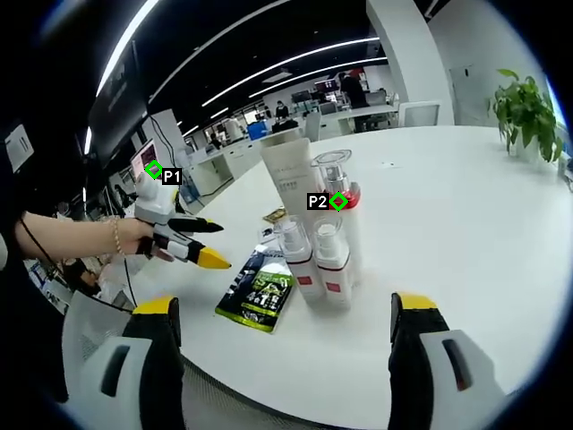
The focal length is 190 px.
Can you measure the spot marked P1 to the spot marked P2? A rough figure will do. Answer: 783 millimeters
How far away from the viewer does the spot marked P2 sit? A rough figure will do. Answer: 175 millimeters
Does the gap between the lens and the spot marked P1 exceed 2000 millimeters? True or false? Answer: false
